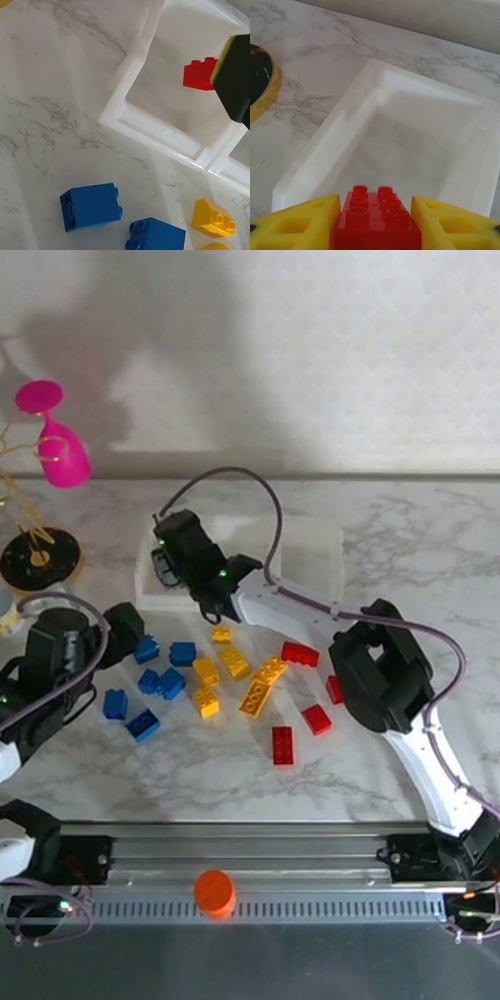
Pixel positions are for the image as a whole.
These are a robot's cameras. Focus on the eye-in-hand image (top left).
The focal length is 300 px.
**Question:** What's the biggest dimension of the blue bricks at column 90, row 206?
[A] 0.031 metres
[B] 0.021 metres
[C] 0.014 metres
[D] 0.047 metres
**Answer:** D

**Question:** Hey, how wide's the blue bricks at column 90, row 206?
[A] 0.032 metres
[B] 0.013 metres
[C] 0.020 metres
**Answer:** A

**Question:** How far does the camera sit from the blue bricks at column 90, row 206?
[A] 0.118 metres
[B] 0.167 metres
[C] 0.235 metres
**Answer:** C

